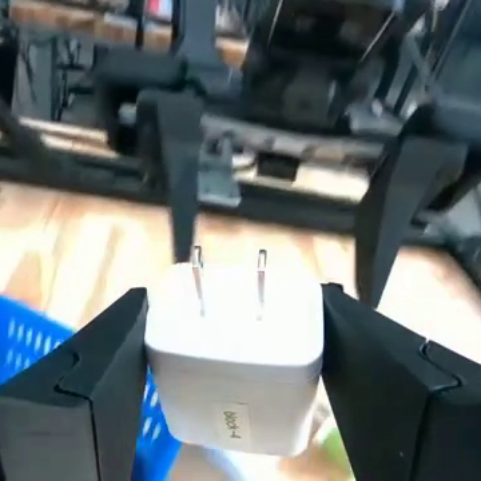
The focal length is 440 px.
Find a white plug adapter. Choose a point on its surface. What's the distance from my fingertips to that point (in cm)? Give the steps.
Where the fingertips would meet: pixel (240, 310), depth ≈ 10.9 cm
White plug adapter: pixel (234, 340), depth ≈ 9.0 cm
Ahead = object depth - fingertip depth = 9.0 - 10.9 = -1.9 cm
Right of the fingertips ≈ -0.3 cm
Down from the fingertips ≈ 0.3 cm
Total distance = √(ahead² + right² + down²) = √((-1.9)² + (-0.3)² + 0.3²) = 1.9 cm
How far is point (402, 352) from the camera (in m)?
0.07
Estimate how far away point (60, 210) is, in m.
0.47
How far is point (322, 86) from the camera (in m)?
0.20
